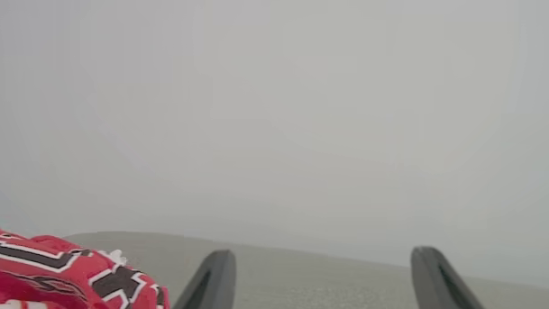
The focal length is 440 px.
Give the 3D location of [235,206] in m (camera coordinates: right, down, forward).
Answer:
(-0.054, 0.075, 0.634)

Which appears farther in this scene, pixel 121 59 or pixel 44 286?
pixel 121 59

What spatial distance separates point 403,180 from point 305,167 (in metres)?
0.136

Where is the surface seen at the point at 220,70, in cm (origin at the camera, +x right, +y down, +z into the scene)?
(-6.7, -10.6, 58.8)

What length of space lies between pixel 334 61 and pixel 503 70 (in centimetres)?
21.4

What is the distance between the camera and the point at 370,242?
62.0cm

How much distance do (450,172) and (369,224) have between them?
13.3 cm

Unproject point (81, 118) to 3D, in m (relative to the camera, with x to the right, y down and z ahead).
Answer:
(-0.257, -0.047, 0.633)

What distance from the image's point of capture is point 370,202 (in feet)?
1.985

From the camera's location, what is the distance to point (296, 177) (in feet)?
2.003

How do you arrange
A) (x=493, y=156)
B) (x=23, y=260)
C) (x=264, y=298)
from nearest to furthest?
(x=23, y=260) < (x=264, y=298) < (x=493, y=156)

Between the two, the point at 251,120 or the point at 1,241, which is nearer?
the point at 1,241

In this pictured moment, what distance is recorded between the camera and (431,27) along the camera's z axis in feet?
1.769

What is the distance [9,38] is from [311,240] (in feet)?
1.565

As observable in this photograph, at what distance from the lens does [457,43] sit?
540 mm

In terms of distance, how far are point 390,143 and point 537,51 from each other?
8.45 inches

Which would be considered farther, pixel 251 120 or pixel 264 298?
pixel 251 120

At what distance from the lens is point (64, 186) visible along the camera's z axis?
0.665 m

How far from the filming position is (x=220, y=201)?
63.5cm

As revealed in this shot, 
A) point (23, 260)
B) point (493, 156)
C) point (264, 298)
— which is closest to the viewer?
point (23, 260)

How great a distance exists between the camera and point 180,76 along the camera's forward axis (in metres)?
0.597

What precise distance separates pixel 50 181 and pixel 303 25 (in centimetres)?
41.9

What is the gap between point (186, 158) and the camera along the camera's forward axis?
62.6 cm
